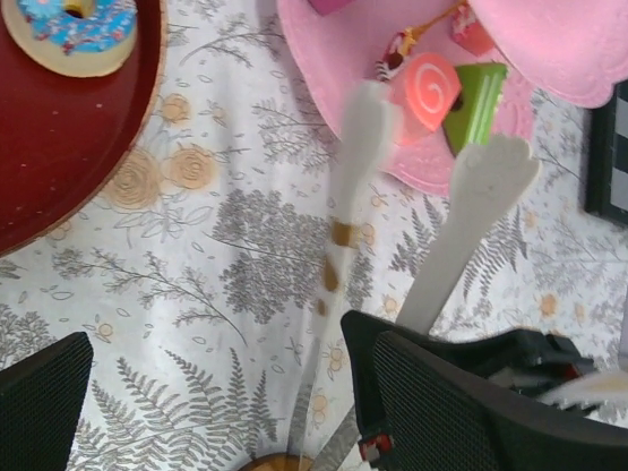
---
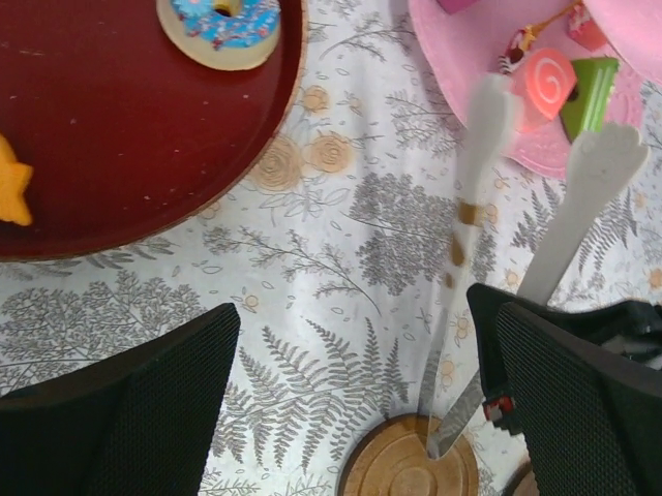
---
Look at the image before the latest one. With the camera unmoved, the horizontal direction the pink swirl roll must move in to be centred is left.
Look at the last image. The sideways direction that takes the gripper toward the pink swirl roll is right.
